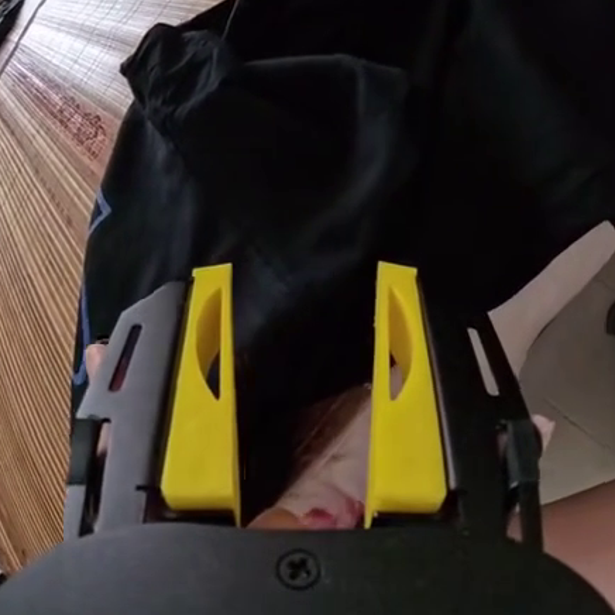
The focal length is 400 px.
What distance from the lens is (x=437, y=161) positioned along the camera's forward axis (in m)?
0.218

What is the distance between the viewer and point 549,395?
27.38 inches

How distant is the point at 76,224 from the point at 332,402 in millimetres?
378

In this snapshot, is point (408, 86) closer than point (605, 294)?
Yes

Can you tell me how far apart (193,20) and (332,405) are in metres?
0.369

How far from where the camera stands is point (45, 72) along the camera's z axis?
21.98 inches

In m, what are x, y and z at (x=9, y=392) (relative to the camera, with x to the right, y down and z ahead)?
(-0.434, 0.136, 0.481)

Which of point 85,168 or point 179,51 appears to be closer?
point 179,51

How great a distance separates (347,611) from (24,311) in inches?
23.22

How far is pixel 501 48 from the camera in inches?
7.56

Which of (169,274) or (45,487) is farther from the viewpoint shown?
(45,487)

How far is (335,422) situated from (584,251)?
21.8cm

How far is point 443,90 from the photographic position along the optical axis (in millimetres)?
217

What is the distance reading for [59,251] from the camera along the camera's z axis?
0.446 m

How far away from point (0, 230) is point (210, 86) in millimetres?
564

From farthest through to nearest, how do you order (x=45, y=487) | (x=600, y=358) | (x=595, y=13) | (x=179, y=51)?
(x=600, y=358), (x=45, y=487), (x=179, y=51), (x=595, y=13)

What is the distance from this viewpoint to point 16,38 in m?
0.721

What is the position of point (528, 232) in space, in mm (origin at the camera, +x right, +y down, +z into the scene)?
(116, -37, 188)

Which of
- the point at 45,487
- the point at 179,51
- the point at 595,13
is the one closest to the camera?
the point at 595,13

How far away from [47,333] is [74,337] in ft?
0.214

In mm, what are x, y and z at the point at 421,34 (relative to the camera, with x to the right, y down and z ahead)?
(79, -183, 224)

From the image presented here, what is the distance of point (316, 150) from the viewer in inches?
8.94

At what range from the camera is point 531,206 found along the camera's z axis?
18.5 cm
